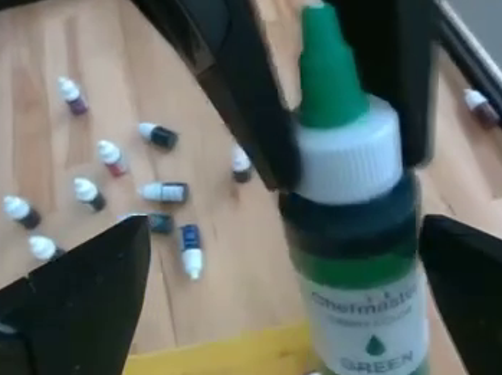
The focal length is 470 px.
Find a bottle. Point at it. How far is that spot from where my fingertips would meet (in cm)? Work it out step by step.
Where the fingertips would meet: at (297, 240), depth ≈ 10.9 cm
Bottle: at (348, 209), depth ≈ 10.2 cm
Forward = object depth − fingertip depth = 10.2 − 10.9 = -0.7 cm
Right of the fingertips ≈ 1.0 cm
Down from the fingertips ≈ -0.8 cm
Total distance = √(forward² + right² + down²) = √((-0.7)² + 1.0² + (-0.8)²) = 1.5 cm
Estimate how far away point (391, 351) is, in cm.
12.1
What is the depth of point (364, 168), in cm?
9.7
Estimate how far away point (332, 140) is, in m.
0.096
